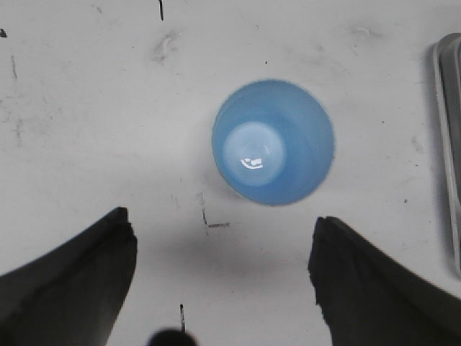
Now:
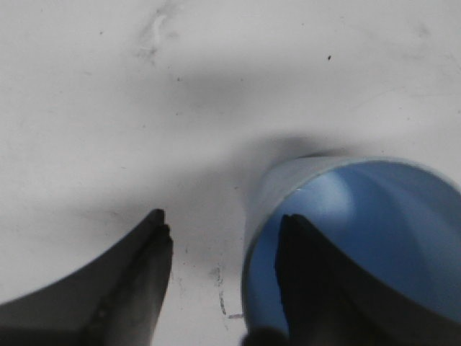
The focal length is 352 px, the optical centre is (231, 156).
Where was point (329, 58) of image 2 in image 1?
[266, 62]
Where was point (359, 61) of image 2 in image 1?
[285, 65]
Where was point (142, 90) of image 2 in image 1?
[155, 80]
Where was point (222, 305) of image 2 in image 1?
[204, 218]
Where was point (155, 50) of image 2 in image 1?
[163, 57]
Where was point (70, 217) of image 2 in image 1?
[106, 157]
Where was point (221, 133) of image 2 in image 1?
[203, 106]
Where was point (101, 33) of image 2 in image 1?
[132, 47]
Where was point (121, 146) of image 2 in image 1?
[141, 113]
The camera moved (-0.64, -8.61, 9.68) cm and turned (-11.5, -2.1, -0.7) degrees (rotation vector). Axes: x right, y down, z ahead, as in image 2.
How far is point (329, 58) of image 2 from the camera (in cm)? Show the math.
In image 1: (266, 62)
Lens distortion: small
With the camera's turn undone = (266, 62) rotated by (11.5, 2.1, 0.7) degrees = (284, -19)
Shift in y = -19 - 58 = -77 px
Pixels from centre = -19 - 156 = -175 px
Depth = (focal length * move down - pixels from centre * move ahead) / shift = (352 * (-8.61) - (-175) * 9.68) / (-77) = (-3030.72 - (-1694)) / (-77) = -1336.72 / (-77) = 17.4 cm
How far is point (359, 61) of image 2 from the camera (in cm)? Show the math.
In image 1: (285, 65)
Lens distortion: small
With the camera's turn undone = (285, 65) rotated by (11.5, 2.1, 0.7) degrees = (305, -16)
Shift in y = -16 - 61 = -77 px
Pixels from centre = -16 - 156 = -172 px
Depth = (focal length * move down - pixels from centre * move ahead) / shift = (352 * (-8.61) - (-172) * 9.68) / (-77) = (-3030.72 - (-1664.96)) / (-77) = -1365.76 / (-77) = 17.7 cm
